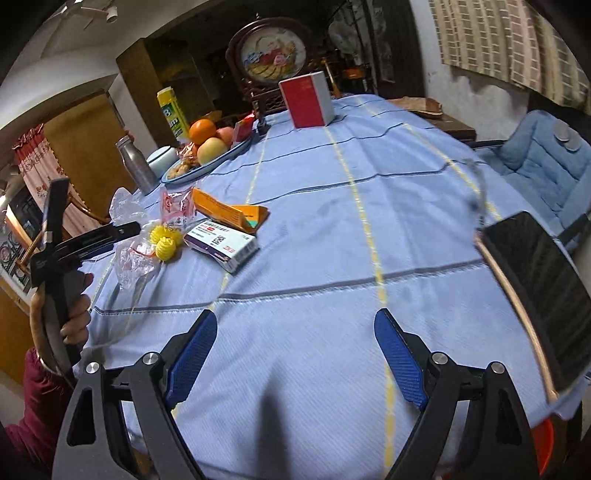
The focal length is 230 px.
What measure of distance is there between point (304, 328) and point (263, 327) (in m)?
0.036

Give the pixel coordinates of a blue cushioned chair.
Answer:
(539, 159)

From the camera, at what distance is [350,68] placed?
2142mm

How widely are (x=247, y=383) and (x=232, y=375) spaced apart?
0.62 inches

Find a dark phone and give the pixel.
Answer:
(536, 295)

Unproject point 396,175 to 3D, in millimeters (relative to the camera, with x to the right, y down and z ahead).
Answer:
(135, -103, 275)

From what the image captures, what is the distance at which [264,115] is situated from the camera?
2.012ft

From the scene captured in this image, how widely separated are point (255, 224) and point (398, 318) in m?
0.196

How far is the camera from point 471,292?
142 mm

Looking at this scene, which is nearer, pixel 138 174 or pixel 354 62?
pixel 138 174

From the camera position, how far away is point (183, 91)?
2.058 metres

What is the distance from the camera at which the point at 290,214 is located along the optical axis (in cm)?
28.1

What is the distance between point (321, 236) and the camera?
0.781 ft

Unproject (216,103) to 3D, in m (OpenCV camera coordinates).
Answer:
(-1.320, -2.418, 2.970)

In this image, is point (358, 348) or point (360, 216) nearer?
point (358, 348)

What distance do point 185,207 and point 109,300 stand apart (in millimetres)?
215

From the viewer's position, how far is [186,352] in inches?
2.98

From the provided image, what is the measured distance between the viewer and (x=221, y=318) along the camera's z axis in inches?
7.84

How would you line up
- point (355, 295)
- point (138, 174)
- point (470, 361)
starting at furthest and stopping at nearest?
point (138, 174) → point (355, 295) → point (470, 361)
